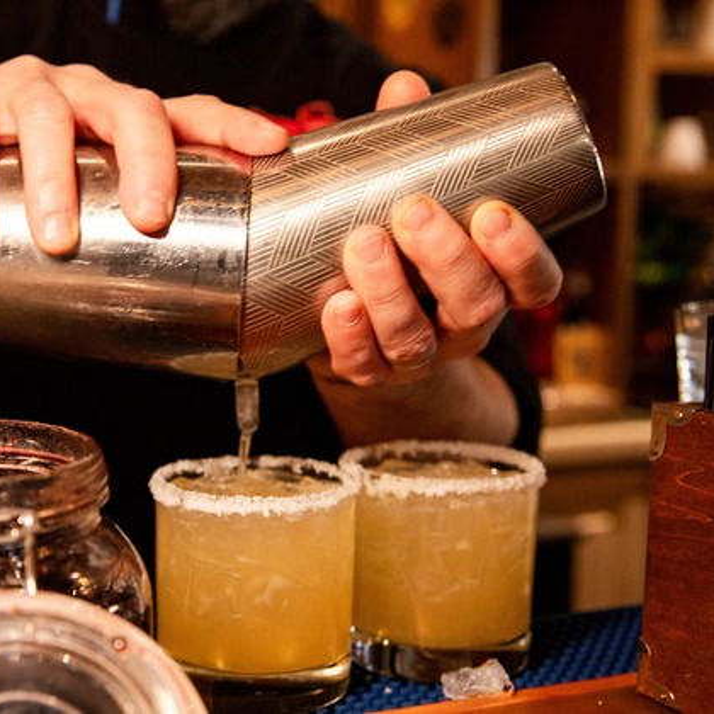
What's the distance to the spot at pixel (201, 293) from the camera position? Tell me briefly.
Answer:
The depth is 26.6 in.
Let me know the depth of the spot at pixel (386, 150). Tell me briefly.
Answer:
26.8 in or so.
Give me the depth of the spot at pixel (232, 33). Tell me briefly.
Answer:
I'd say 41.7 in.
What's the camera's distance to the spot at pixel (204, 131)? Tell me briefly.
Answer:
It's roughly 27.7 in from the lens.
